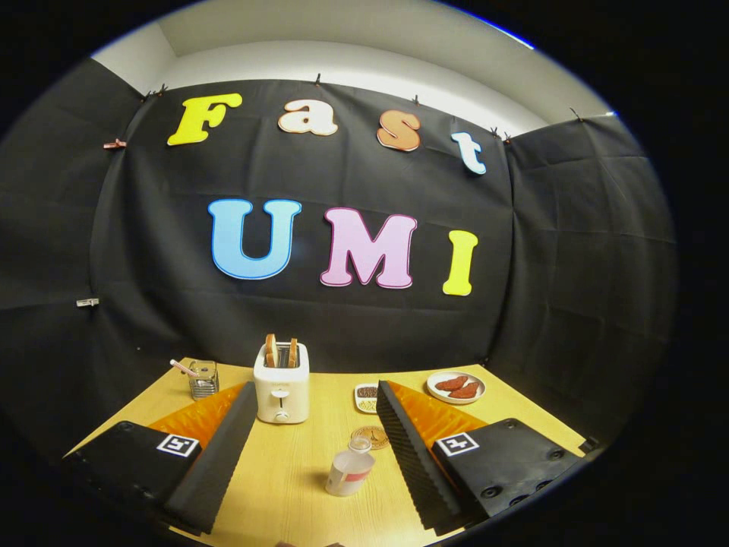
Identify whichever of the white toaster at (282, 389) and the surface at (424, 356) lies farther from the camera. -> I think the surface at (424, 356).
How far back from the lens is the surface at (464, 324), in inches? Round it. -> It's roughly 41 in from the lens.
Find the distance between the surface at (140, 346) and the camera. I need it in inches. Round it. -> Approximately 24 in.
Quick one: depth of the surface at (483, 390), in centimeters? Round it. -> It's 62 cm away.
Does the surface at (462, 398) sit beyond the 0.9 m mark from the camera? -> Nope.
